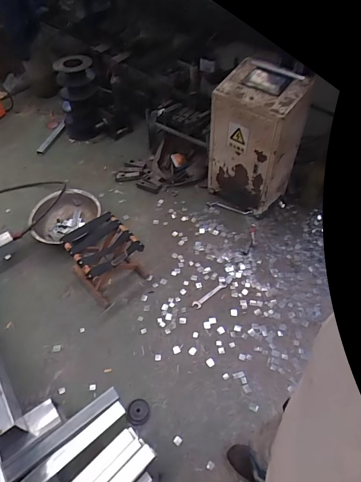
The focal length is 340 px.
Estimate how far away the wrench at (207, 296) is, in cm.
170.2
